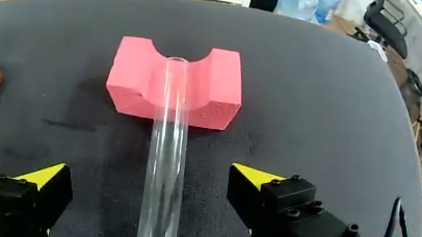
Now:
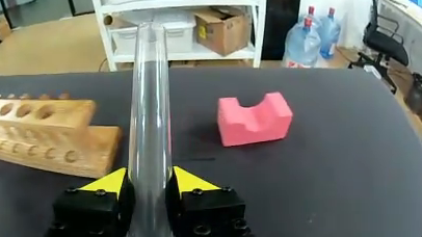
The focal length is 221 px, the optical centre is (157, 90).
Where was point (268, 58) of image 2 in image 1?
[258, 7]
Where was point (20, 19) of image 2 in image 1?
out of view
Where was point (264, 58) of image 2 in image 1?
[253, 6]
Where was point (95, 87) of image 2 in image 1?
[6, 17]
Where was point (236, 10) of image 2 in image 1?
out of view
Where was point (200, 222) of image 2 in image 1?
on the gripper
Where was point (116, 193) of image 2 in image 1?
on the gripper
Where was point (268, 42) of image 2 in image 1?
out of view
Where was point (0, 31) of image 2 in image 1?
out of view
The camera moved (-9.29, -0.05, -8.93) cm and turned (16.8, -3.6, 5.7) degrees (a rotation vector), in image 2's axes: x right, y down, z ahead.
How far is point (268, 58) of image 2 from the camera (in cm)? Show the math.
In image 1: (258, 7)
Lens distortion: too large to triangulate
Depth ≈ 167.0 cm
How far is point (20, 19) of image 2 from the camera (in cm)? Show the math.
In image 1: out of view, so can't triangulate
Depth ≈ 333.0 cm
